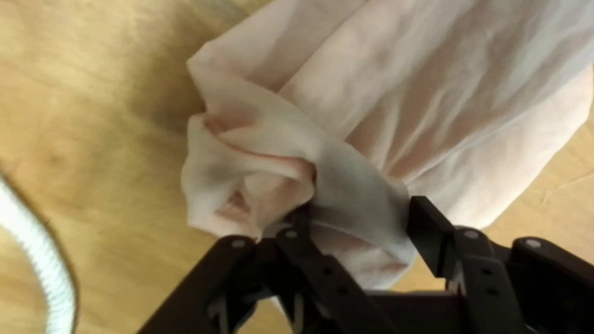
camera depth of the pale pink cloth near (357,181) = 148 mm
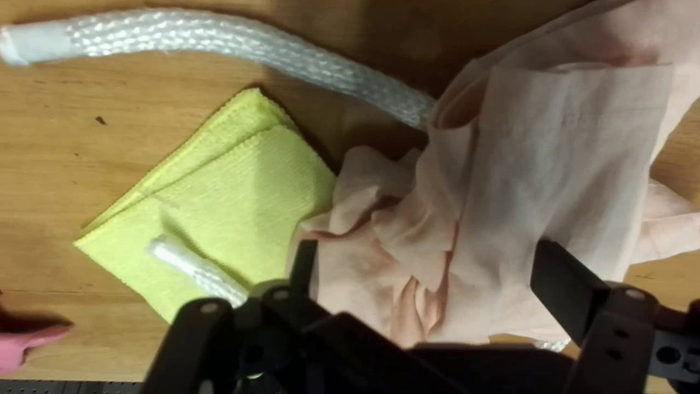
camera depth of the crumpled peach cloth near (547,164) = 133 mm
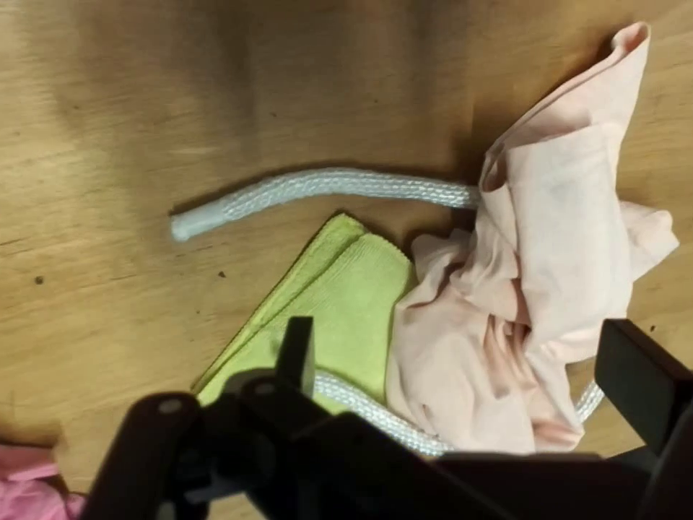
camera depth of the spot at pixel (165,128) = 261 mm
